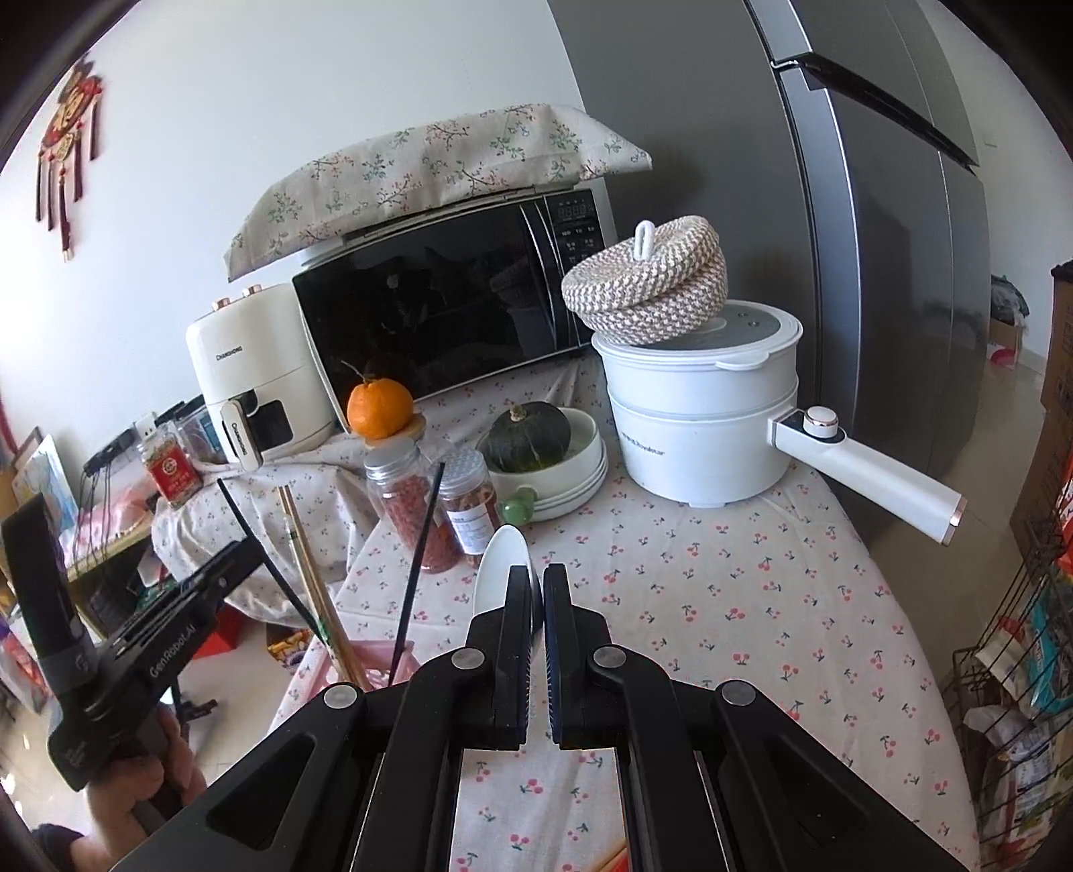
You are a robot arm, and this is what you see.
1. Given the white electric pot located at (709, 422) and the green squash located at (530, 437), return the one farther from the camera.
green squash
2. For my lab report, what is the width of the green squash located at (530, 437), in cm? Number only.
9.7
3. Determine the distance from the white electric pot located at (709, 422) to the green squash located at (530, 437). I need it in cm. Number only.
19.3
